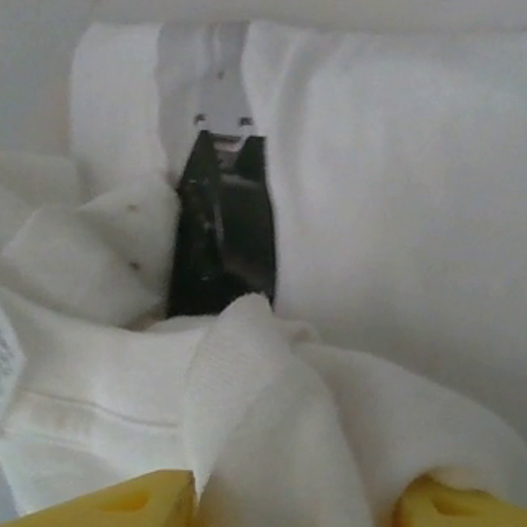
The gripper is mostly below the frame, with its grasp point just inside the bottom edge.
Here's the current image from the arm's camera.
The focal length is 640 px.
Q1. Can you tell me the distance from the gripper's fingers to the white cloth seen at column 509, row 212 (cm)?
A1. 8.7

